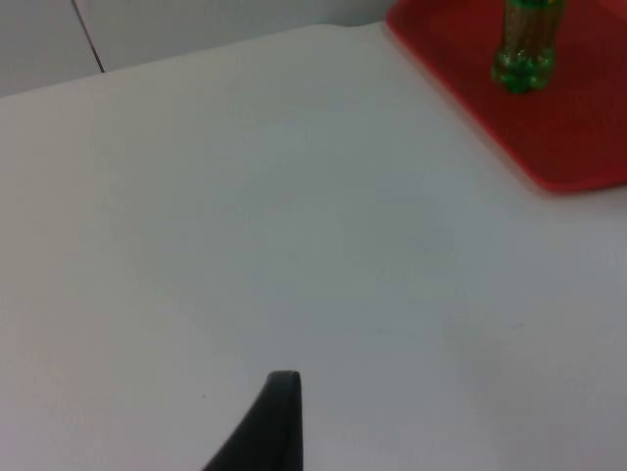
The nearer to the camera, of the surface at 200,297 and the small bottle at pixel 523,44, is the surface at 200,297.
The small bottle at pixel 523,44 and the tray at pixel 577,129 sit about 97 mm from each other.
The surface at 350,144 is at a depth of 602 mm.
Of the tray at pixel 577,129 and the surface at 149,361, the one nearer the lens is the surface at 149,361.
Measured from the camera, the surface at 257,152 is 608 mm away.
The surface at 263,210 has a depth from the camera of 554 mm.
Relative to the camera, the surface at 50,204 sits at a depth of 584 mm.
